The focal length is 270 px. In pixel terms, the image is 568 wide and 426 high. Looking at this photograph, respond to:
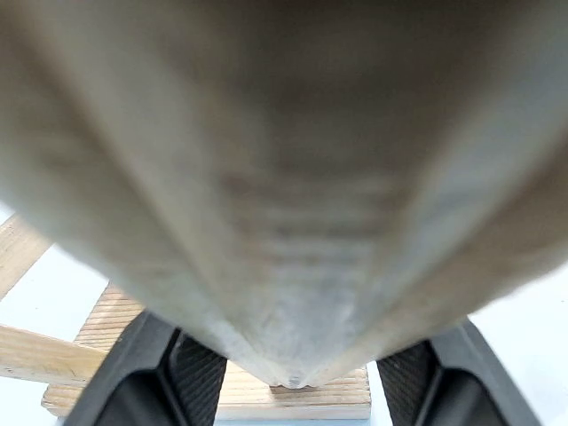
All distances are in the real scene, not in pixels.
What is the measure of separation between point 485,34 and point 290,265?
3.8 centimetres

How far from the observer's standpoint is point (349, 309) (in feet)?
0.171

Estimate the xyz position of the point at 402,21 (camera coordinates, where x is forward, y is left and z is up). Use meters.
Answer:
(0.028, -0.012, 0.022)

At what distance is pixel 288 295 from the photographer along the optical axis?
0.050 metres

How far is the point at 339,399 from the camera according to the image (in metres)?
0.144

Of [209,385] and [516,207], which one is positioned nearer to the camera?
[516,207]

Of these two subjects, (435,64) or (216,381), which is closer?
(435,64)

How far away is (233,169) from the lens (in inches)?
1.42

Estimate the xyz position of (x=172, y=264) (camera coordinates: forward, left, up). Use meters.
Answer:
(0.046, 0.020, -0.006)

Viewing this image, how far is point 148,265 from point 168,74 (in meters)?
0.030

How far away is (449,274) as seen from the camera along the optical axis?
4.6 centimetres

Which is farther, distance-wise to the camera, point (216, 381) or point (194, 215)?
point (216, 381)

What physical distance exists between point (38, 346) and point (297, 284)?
0.523 feet

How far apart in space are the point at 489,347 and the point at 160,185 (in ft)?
0.223

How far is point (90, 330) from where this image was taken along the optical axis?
20.9 cm

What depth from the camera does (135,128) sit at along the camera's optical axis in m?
0.034

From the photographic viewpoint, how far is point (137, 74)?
0.032 metres

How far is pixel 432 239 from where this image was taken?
4.2cm

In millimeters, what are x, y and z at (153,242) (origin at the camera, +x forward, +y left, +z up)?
(43, 22, -2)

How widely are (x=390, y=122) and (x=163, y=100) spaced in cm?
2.8
